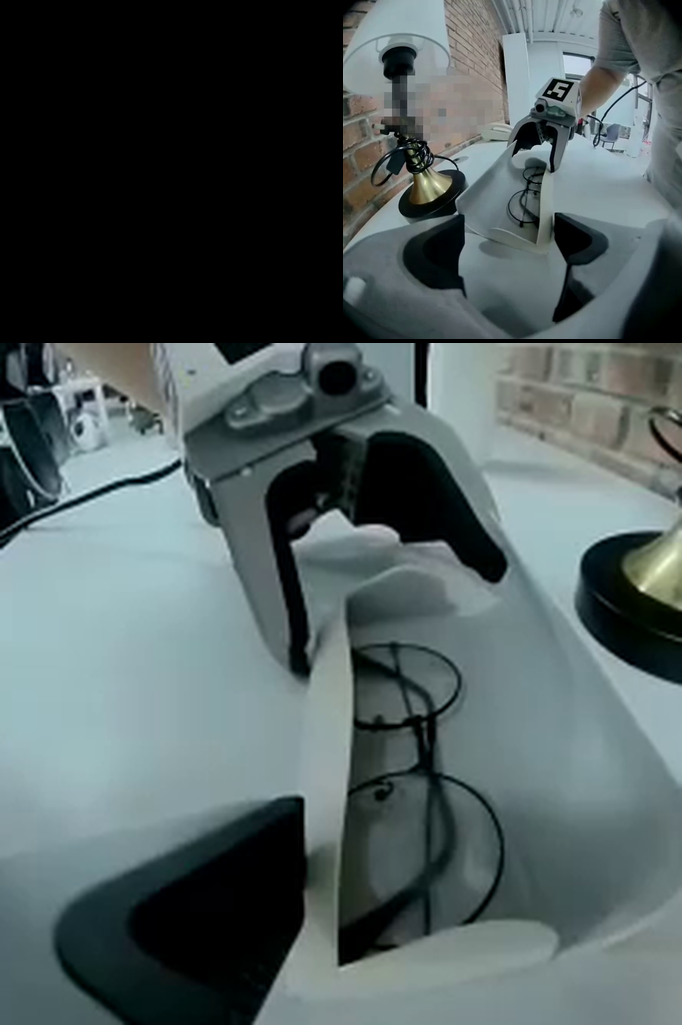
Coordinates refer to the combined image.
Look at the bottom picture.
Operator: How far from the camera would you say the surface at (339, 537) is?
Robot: 33.4 centimeters.
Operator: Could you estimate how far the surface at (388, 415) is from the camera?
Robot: 21.3 centimeters.
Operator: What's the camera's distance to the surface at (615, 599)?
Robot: 18.5 centimeters.
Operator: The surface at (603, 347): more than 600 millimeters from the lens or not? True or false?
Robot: False.
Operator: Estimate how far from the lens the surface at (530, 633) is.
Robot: 20.7 centimeters.
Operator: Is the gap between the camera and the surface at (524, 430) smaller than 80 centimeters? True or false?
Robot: True.
